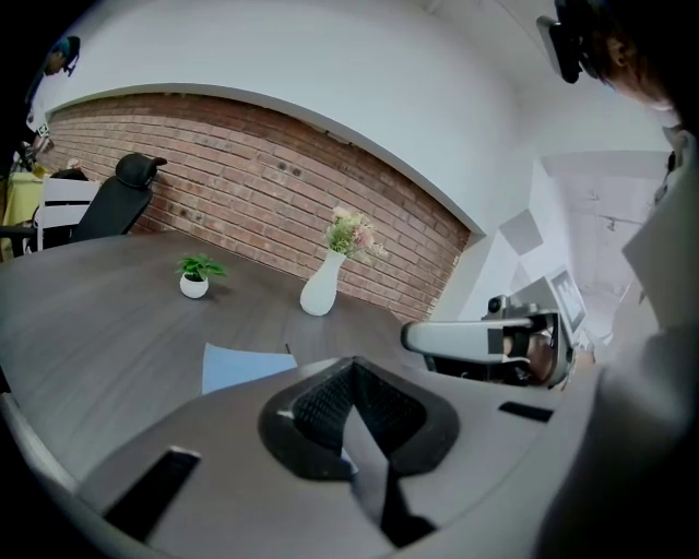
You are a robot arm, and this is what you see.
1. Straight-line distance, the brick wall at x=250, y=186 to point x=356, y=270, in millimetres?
634 millimeters.
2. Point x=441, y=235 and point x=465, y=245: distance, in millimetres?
229 millimeters.
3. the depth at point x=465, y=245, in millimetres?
942 millimeters.
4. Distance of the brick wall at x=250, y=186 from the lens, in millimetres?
601 millimeters.
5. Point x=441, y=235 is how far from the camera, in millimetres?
884 millimeters.
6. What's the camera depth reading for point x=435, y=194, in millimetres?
728 millimeters.
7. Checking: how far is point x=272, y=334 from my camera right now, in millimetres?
319 millimeters.
